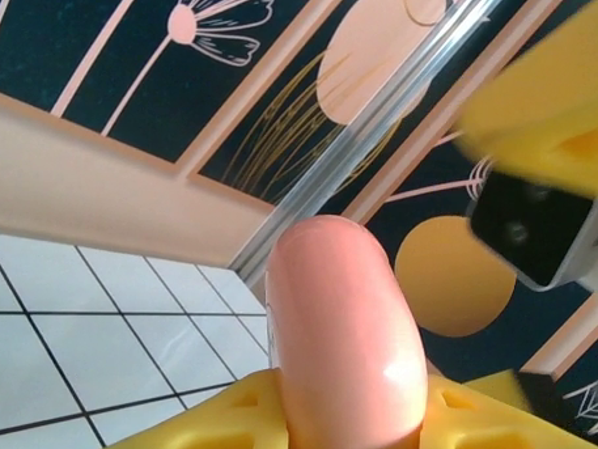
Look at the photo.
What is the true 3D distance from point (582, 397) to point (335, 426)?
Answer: about 71.4 centimeters
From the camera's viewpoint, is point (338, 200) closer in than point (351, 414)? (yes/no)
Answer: no
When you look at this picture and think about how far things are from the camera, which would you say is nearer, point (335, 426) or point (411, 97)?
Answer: point (335, 426)
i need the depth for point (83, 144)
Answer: about 52.0 centimeters
